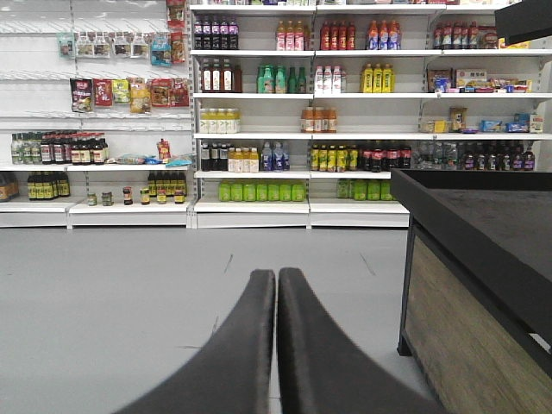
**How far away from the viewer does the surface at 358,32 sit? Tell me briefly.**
Approximately 3.1 m.

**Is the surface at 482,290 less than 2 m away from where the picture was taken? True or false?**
true

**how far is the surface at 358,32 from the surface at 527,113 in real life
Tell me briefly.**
The distance is about 1.4 m.

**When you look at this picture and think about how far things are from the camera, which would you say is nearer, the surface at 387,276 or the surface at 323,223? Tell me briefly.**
Going with the surface at 387,276.

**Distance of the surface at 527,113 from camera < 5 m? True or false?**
true

